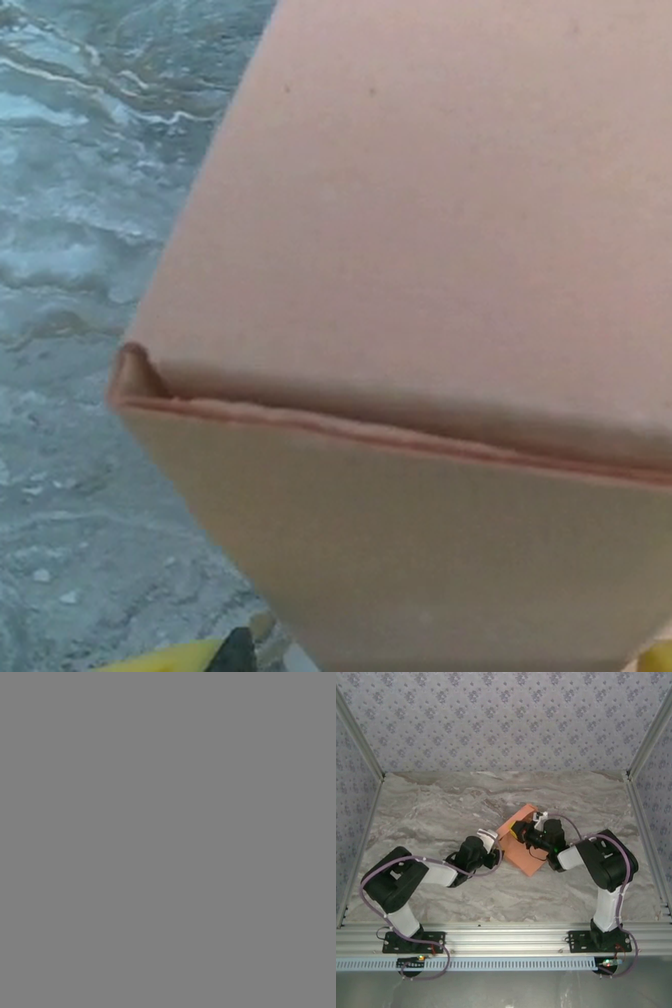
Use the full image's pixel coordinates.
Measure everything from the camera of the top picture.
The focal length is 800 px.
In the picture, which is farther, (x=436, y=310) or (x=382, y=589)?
(x=382, y=589)

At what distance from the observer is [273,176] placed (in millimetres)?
53

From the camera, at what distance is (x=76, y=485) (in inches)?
6.10

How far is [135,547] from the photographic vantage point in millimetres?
147

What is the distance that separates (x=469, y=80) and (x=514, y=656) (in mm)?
61

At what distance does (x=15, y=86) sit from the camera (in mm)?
224

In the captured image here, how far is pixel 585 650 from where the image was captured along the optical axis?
7.5cm

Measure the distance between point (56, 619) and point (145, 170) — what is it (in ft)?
0.36

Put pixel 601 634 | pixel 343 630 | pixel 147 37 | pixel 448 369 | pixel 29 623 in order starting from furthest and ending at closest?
1. pixel 147 37
2. pixel 29 623
3. pixel 343 630
4. pixel 601 634
5. pixel 448 369

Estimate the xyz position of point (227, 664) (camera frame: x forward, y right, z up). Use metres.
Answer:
(0.083, -0.011, -0.034)

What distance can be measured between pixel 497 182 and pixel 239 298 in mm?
17

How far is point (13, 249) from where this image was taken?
0.623 ft

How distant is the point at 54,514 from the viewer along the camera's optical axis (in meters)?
0.15

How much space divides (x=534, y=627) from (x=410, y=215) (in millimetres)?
44

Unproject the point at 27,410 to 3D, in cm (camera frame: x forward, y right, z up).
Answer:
(16.5, -6.1, -1.5)

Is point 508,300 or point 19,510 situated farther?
point 19,510

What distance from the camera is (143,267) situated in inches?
7.31
